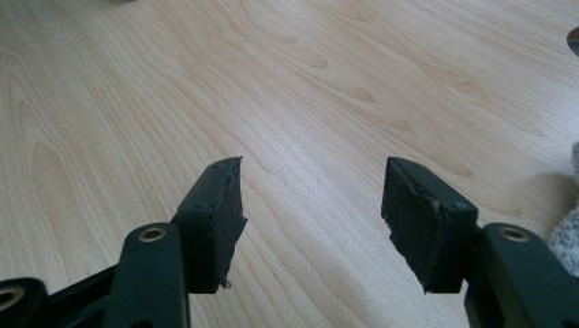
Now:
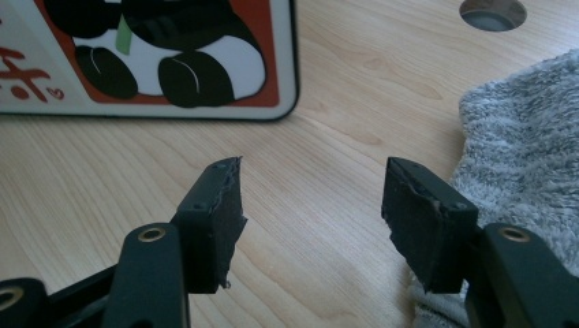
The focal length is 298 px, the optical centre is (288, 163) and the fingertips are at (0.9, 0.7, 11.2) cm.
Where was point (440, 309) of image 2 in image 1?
out of view
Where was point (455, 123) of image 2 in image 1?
[559, 166]
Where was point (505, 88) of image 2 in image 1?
out of view
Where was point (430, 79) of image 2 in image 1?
[530, 113]
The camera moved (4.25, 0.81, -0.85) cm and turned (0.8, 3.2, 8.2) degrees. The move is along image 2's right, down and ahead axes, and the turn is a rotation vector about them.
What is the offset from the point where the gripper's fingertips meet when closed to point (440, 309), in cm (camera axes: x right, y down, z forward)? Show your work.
In image 1: out of view, so can't triangulate
Depth ≈ 12.5 cm
Right of the camera = (x − centre x) × depth / focal length = (440 − 288) × 12.5 / 298 = 6.4 cm
Down from the camera = (y − centre y) × depth / focal length = (309 − 163) × 12.5 / 298 = 6.1 cm
From the fingertips = (right, down, depth) − fingertips = (6.4, 6.1, 12.5) − (0.9, 0.7, 11.2) = (5.5, 5.4, 1.3) cm
Between the fingers? no
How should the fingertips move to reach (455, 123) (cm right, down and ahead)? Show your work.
In image 1: (559, 166)
Lens distortion: small
Without the rotation = (559, 166) rotated by (-0.8, -3.2, -8.2) degrees = (528, 134)
Shift in x = 528 − 455 = 73 px
Pixels from centre = 528 − 288 = 240 px
Depth = (focal length × move right − pixels from centre × move ahead) / shift = (298 × 4.25 − 240 × (-0.85)) / 73 = (1266.5 − (-204)) / 73 = 1470.5 / 73 = 20.1 cm
Right of the camera = (x − centre x) × depth / focal length = (455 − 288) × 20.1 / 298 = 11.3 cm
Down from the camera = (y − centre y) × depth / focal length = (123 − 163) × 20.1 / 298 = -2.7 cm
From the fingertips = (right, down, depth) − fingertips = (11.3, -2.7, 20.1) − (0.9, 0.7, 11.2) = (10.4, -3.4, 8.9) cm
Between the fingers? no
